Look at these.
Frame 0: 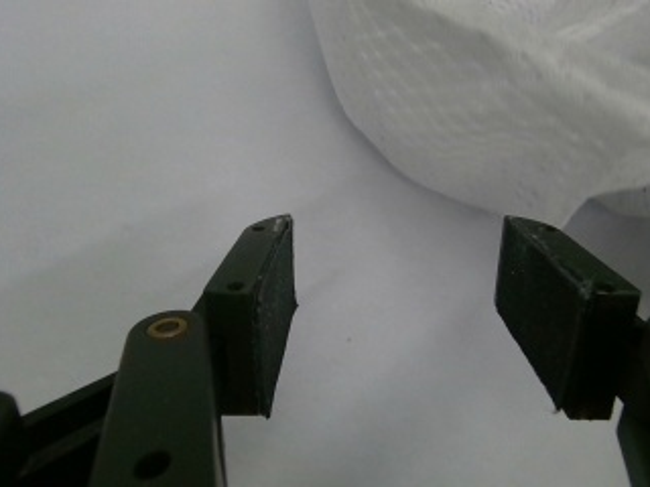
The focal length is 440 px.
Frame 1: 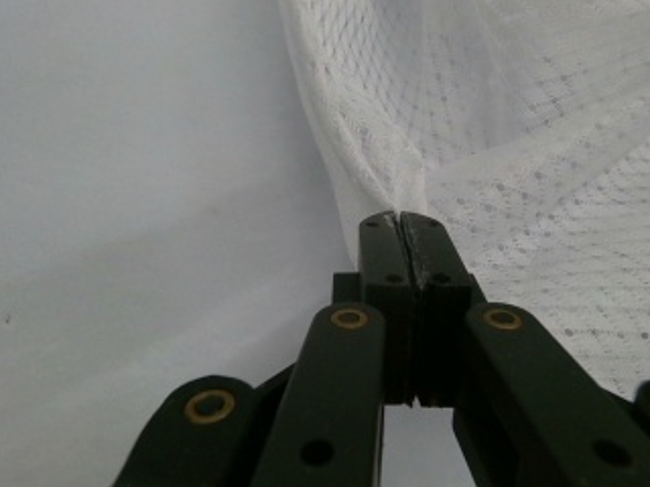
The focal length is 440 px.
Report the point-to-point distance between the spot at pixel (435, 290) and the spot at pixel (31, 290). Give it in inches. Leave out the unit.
4.0
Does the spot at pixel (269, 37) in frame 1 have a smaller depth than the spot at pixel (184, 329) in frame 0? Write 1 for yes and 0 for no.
0
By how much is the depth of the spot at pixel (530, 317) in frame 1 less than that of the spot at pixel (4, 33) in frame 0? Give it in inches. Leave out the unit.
3.3
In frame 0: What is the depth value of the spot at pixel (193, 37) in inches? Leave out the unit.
7.1
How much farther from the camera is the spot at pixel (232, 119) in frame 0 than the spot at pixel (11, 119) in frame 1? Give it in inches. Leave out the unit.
1.8
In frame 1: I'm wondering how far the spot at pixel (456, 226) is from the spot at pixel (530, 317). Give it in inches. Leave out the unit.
3.5
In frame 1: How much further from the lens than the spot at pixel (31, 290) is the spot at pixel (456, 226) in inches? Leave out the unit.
1.7
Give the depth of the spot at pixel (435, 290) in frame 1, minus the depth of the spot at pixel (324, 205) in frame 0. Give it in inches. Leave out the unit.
-3.3
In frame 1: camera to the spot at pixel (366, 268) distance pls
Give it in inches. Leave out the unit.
3.5
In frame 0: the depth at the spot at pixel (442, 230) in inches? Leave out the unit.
7.0
